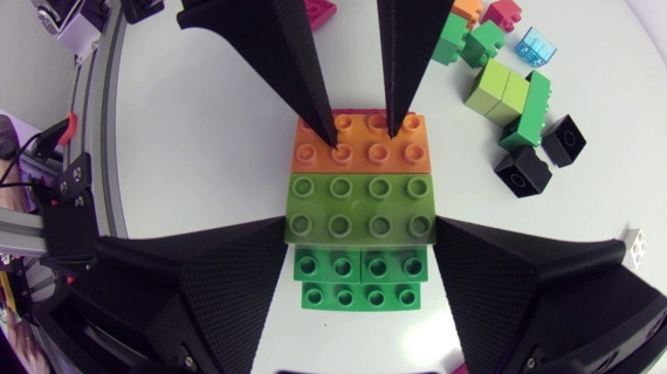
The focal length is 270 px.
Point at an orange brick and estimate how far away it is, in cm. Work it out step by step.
Pixel: (368, 153)
Opposite edges: (295, 142), (426, 143)
Apparent size = sqrt((426 - 295)**2 + (143 - 142)**2) = 131 px
True size ~ 6.4 cm
Depth = focal length * true size / apparent size = 270 * 6.4 / 131 = 13.2 cm
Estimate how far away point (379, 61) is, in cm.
20.9
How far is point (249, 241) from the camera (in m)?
0.077
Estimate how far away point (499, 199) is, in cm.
18.1
